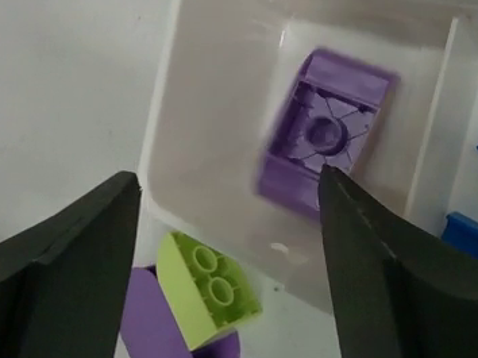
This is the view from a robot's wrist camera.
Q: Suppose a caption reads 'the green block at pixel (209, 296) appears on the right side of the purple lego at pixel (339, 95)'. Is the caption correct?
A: no
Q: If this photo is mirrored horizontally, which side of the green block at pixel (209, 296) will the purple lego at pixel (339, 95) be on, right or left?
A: left
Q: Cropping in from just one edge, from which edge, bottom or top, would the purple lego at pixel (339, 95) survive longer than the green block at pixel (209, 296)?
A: bottom
